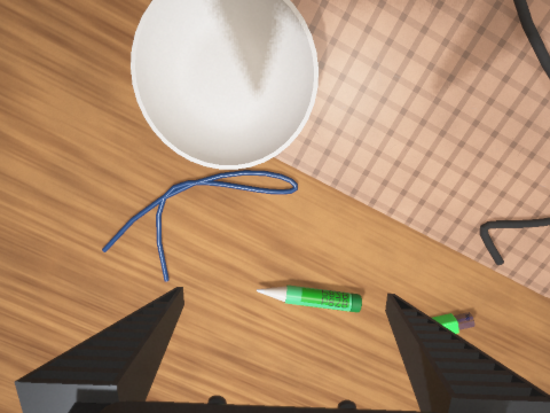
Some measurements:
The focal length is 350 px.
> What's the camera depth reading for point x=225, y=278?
325 mm
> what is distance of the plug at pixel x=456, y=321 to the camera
317 mm
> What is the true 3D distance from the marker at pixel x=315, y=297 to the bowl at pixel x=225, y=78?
197 mm
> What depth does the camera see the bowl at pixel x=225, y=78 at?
264 mm
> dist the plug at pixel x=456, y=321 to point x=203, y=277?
234 mm
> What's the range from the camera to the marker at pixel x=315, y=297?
311 mm
